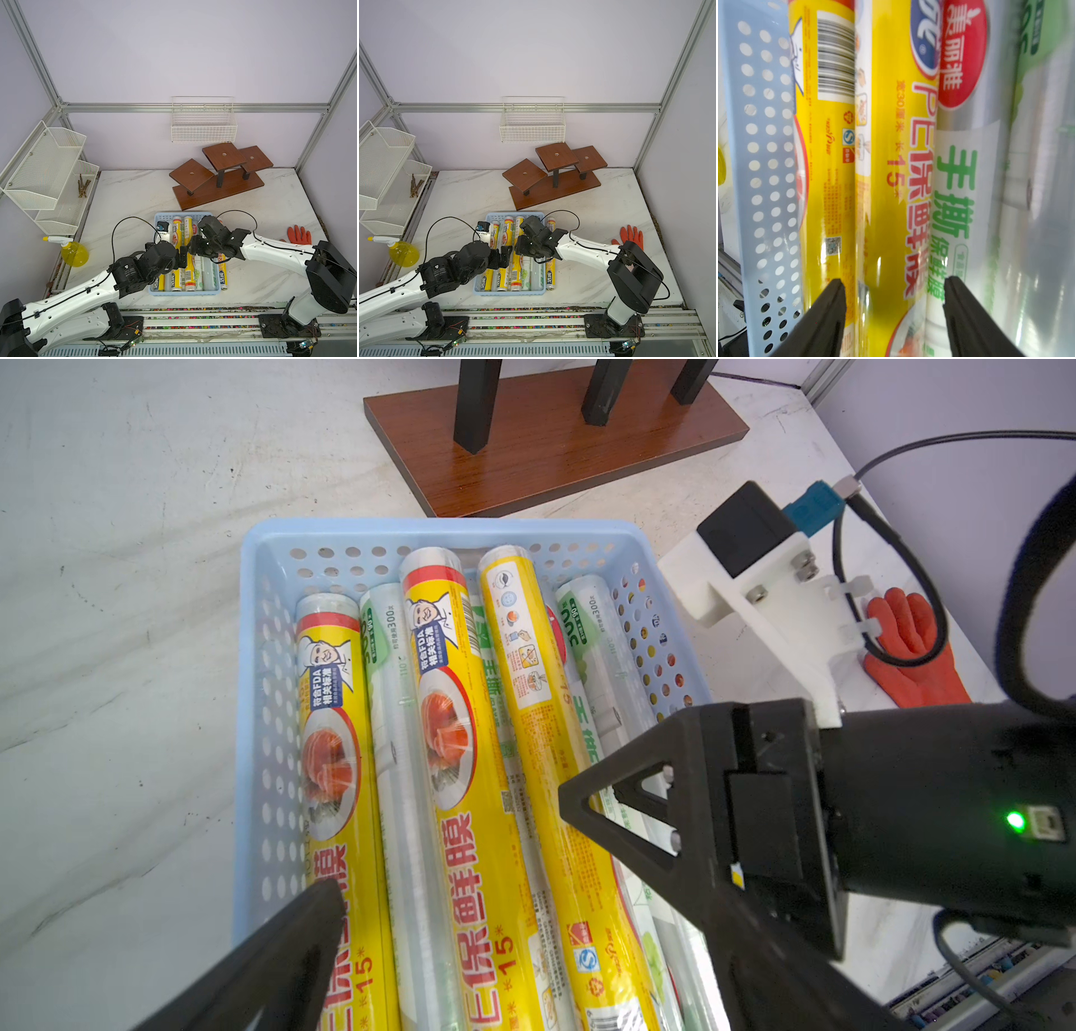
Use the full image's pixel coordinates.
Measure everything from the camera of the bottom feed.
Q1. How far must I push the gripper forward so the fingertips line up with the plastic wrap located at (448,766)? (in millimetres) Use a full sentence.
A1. The forward offset of the plastic wrap located at (448,766) from the gripper's fingertips along the approach axis is 89 mm.

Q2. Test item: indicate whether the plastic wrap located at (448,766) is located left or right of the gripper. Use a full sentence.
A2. Compared with the jaws, the plastic wrap located at (448,766) is off to the left.

